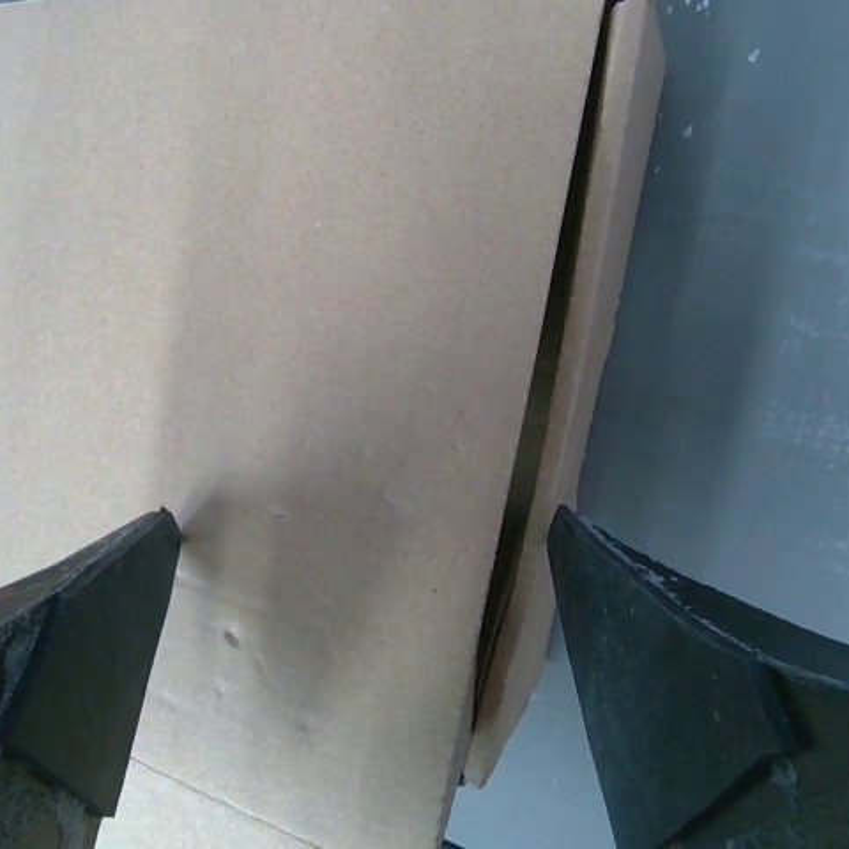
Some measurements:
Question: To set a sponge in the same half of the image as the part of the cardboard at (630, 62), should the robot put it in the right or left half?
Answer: right

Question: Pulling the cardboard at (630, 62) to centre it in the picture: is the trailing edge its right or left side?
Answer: right

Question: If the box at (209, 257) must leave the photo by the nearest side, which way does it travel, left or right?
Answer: left

